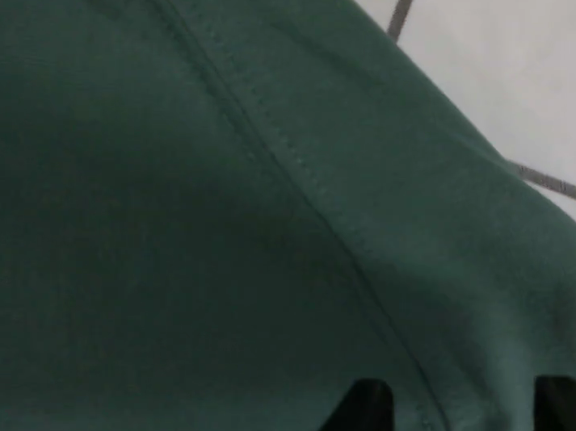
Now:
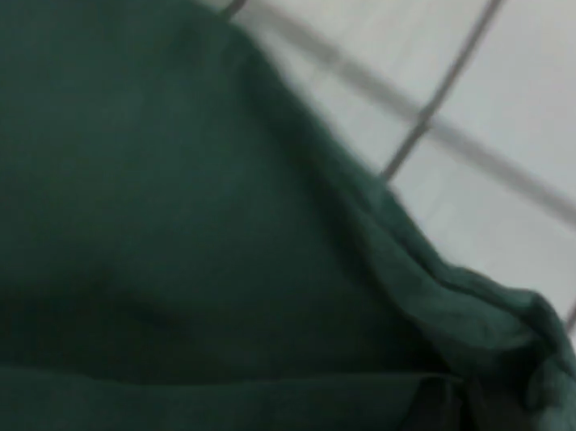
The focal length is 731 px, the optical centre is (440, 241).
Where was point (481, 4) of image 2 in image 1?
out of view
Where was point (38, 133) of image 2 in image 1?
out of view
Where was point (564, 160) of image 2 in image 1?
out of view
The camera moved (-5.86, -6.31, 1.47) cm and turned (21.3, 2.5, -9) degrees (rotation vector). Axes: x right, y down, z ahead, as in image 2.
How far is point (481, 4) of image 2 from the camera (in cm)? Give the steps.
In image 1: out of view, so can't triangulate
Depth ~ 15.4 cm
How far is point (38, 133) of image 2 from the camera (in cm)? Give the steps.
In image 1: out of view, so can't triangulate
Depth ~ 14.0 cm
